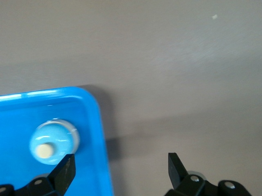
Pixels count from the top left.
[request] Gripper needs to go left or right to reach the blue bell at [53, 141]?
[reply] left
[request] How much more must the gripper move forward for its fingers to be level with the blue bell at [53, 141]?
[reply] 4.9 centimeters
